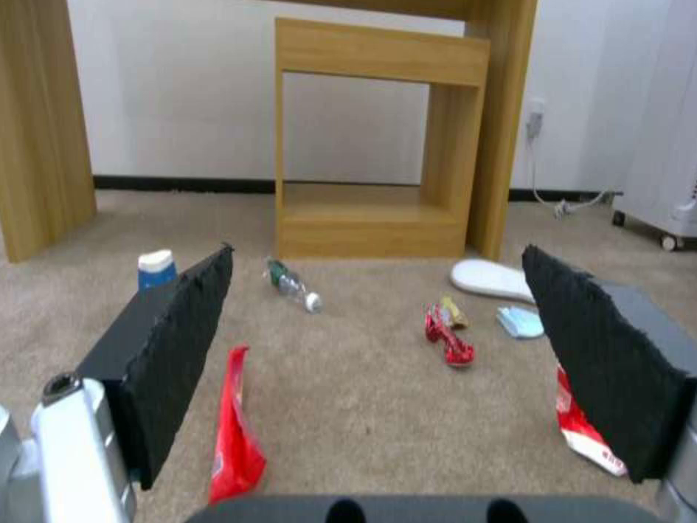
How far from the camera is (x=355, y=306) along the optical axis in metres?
0.853

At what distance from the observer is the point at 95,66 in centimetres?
140.8

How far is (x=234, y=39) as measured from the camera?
4.770 feet

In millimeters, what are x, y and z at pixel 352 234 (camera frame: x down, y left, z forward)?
(-59, -10, 1057)

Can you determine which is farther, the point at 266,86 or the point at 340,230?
the point at 266,86

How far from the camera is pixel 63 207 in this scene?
3.619 feet

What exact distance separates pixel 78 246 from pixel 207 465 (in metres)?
0.858

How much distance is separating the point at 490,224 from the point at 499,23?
1.494 ft

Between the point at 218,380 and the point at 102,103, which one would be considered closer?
the point at 218,380

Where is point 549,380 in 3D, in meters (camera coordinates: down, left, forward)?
(0.172, -0.387, 0.674)

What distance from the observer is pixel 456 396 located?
624 mm

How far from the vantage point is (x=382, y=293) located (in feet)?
3.005

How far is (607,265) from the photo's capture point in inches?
46.16

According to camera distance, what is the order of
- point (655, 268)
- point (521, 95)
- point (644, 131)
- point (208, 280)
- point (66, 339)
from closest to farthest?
point (208, 280), point (66, 339), point (521, 95), point (655, 268), point (644, 131)

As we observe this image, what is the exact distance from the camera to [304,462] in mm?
499

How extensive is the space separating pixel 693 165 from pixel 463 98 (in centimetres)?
90.8

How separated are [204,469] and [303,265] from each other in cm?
58.0

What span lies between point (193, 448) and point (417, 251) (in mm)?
774

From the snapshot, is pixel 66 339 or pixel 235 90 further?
pixel 235 90

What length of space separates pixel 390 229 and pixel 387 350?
0.415 metres

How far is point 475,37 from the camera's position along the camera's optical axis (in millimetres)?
1213

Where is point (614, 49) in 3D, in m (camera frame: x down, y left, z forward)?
(-0.765, -1.282, 1.678)

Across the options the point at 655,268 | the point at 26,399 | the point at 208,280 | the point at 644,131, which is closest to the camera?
the point at 208,280
